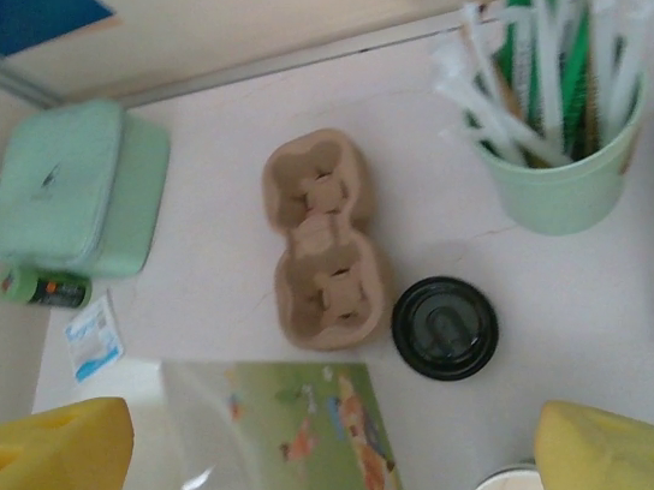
Does pixel (87, 201) lie farther from the camera than pixel (51, 424)?
(A) No
(B) Yes

B

How far is pixel (378, 58) from me, looking through this camera?
(A) 12.1 inches
(B) 21.8 inches
(C) 39.3 inches

B

Between pixel (212, 484) and pixel (400, 29), which is further from where the shot was taken?
(A) pixel (212, 484)
(B) pixel (400, 29)

B

